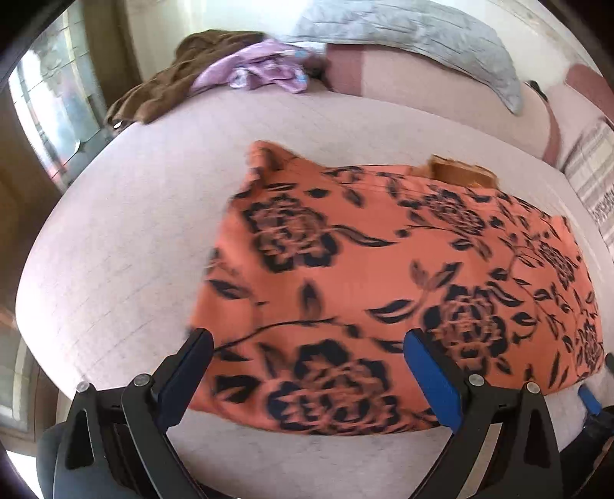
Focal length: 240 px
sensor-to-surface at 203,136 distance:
29.7 cm
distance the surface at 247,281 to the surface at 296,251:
3.8 cm
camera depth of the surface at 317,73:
44.8 cm
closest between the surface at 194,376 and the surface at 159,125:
the surface at 194,376
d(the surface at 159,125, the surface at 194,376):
49.5 cm
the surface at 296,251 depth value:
15.6 cm
